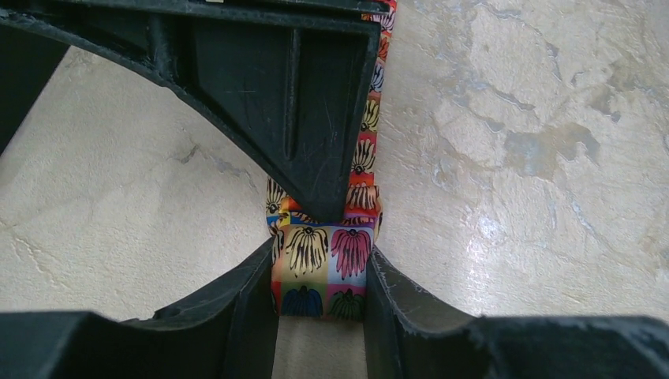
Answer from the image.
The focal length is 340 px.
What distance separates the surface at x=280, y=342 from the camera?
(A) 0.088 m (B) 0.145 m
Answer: B
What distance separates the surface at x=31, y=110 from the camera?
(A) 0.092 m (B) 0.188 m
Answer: B
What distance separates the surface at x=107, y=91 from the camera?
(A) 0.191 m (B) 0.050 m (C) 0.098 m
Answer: A
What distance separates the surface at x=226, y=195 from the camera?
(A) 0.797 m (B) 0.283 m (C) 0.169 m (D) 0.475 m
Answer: C
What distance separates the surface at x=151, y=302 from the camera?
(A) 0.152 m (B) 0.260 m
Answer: A
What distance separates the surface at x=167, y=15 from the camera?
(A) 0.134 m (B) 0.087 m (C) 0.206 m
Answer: B
